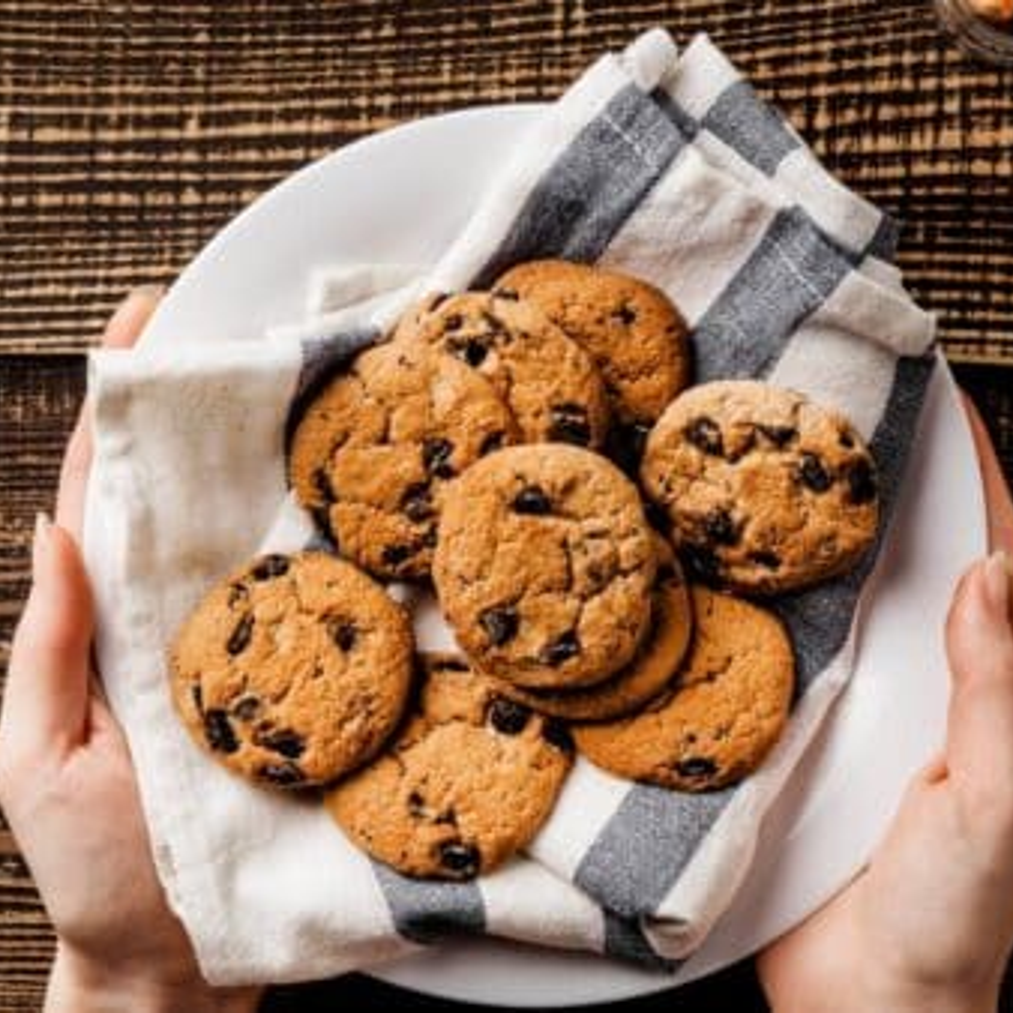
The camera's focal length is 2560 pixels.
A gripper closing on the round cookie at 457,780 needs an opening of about 5.9 cm.
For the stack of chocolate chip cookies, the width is 18.1 cm.
